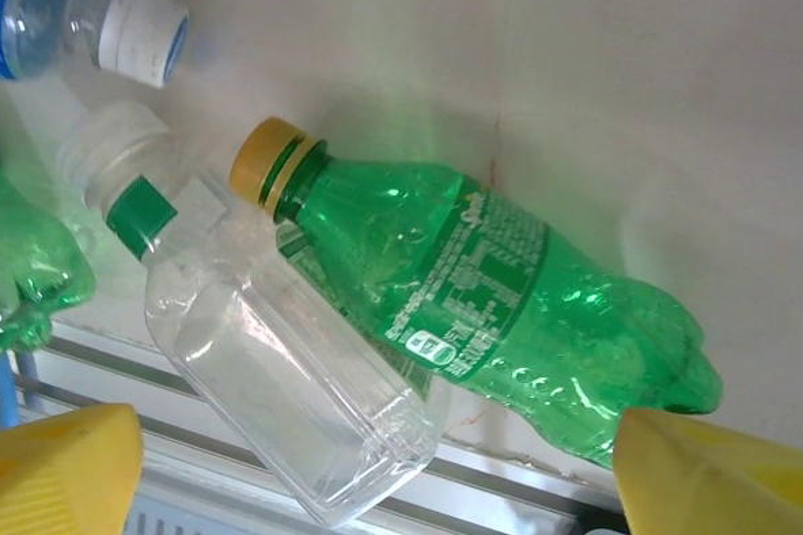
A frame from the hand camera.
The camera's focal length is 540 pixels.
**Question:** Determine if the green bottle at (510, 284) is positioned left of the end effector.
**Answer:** no

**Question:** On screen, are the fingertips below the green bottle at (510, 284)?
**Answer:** Yes.

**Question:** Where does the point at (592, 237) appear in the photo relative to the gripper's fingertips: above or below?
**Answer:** Above.

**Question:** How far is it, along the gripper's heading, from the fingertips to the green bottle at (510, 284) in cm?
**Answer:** Roughly 5.8 cm.

